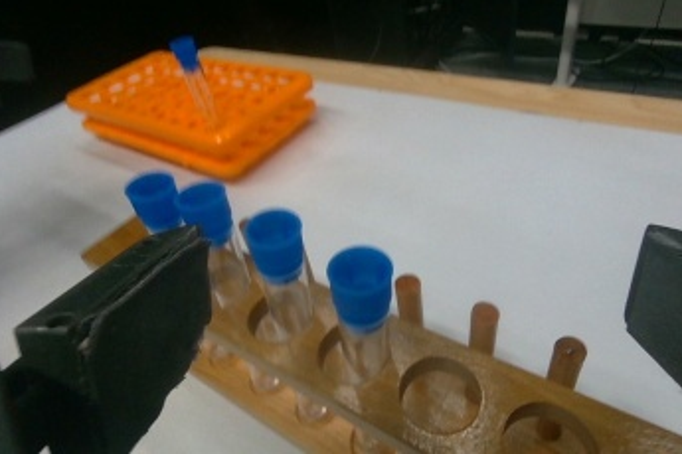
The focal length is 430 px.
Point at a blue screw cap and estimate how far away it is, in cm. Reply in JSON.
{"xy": [273, 229], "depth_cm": 12.7}
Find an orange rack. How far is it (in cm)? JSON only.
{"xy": [137, 103], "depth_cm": 40.3}
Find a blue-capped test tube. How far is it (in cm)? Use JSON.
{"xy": [182, 46], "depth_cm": 29.4}
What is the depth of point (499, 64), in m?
1.908
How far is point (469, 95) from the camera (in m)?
0.467
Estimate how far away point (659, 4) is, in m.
1.368
